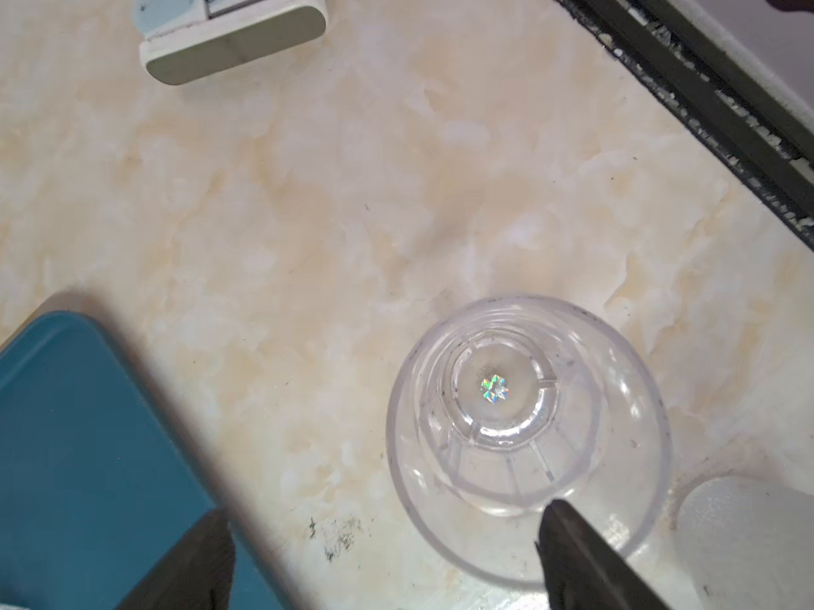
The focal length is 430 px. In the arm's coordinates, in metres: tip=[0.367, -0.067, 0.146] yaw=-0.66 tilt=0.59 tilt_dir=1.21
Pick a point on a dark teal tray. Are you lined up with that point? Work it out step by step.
Dark teal tray: pixel (54, 466)
Spot straight below the gripper: (439, 416)
Gap right in the picture ≈ -0.230 m
Gap up in the picture ≈ -0.036 m
Picture right, in the arm's axes = (cos(yaw), sin(yaw)) = (cos(-0.66), sin(-0.66)) = (0.790, -0.613)
Picture up, in the arm's axes = (-sin(yaw), cos(yaw)) = (0.613, 0.790)
Move = gap right × picture right + gap up × picture up = -0.230 × (0.790, -0.613) + (-0.036) × (0.613, 0.790) = (-0.204, 0.113) m
Goal = tip + move = (0.367, -0.067) + (-0.204, 0.113) = (0.163, 0.046) m
Length of the move = √((-0.204)² + 0.113²) = 0.233 m
Lined up (within 0.02 m)? 0.233 ≥ 0.02, so no
